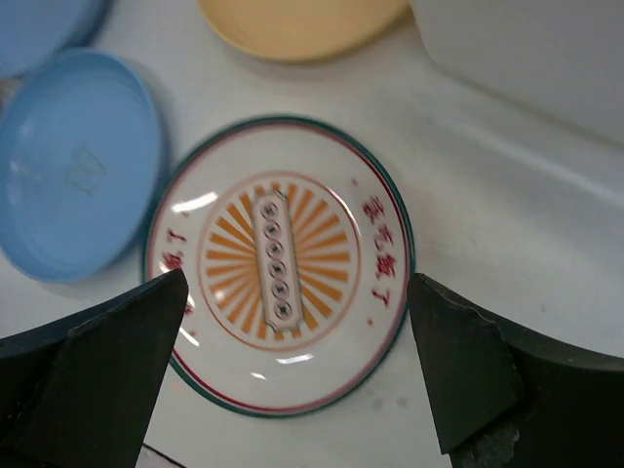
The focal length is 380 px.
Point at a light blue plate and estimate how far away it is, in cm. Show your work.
Position in the image: (83, 161)
Edges: (82, 50), (82, 277)
Size in pixels = 277 − 50 = 227 px
Physical size ≈ 19.7 cm
Depth = focal length × physical size ÷ size in pixels = 380 × 19.7 ÷ 227 = 33.0 cm
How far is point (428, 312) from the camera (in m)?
0.126
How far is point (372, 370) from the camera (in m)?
0.233
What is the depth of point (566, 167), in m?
0.216
